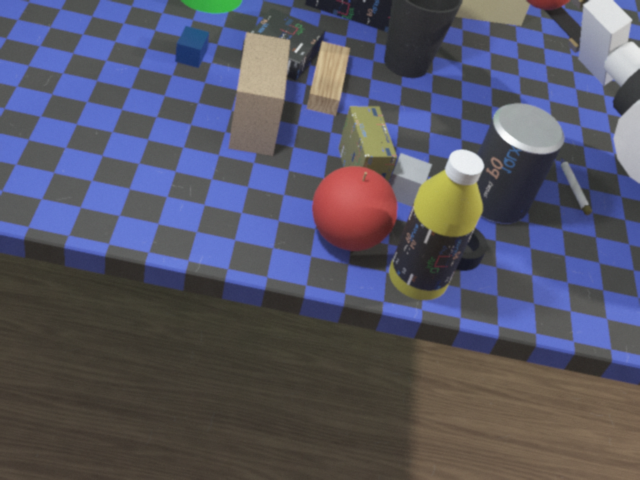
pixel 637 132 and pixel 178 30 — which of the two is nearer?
pixel 637 132

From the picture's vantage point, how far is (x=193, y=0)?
1.107 meters

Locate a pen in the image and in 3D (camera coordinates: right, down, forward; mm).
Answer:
(575, 187), at (287, -59, 1012)

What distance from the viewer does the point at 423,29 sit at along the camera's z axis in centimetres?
104.0

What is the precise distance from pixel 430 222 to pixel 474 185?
5.0 centimetres

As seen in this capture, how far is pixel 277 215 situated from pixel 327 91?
0.619ft

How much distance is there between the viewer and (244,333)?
166.6cm

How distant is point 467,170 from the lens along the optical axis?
768 mm

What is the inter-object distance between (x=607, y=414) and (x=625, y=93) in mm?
896

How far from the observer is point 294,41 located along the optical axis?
1.064 meters

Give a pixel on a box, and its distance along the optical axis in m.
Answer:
[367,141], 0.914 m

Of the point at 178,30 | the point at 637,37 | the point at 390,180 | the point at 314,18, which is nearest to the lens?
the point at 390,180

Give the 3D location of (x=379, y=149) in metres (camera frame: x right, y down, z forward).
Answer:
(0.060, -0.091, 0.909)

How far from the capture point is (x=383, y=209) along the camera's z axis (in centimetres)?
84.8

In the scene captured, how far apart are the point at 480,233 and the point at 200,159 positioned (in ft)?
0.981

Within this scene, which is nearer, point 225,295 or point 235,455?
point 225,295

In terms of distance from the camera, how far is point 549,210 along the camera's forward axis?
38.95 inches

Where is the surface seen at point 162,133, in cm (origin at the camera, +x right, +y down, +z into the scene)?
(-16.7, -11.3, 95.6)

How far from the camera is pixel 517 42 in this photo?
120.2cm
